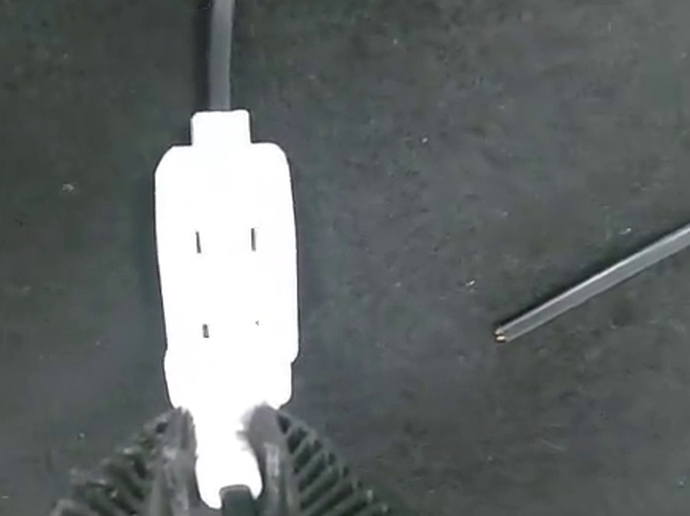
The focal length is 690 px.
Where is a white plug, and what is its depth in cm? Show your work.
Position in the image: (226, 213)
Edges: (218, 113), (240, 484)
Span in pixels = √((240 − 218)² + (484 − 113)²) = 372 px
True span ≈ 7.4 cm
Depth = focal length × true span / span in pixels = 690 × 7.4 / 372 = 13.7 cm
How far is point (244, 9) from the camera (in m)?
0.147
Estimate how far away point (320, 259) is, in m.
0.170
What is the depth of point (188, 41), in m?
0.149
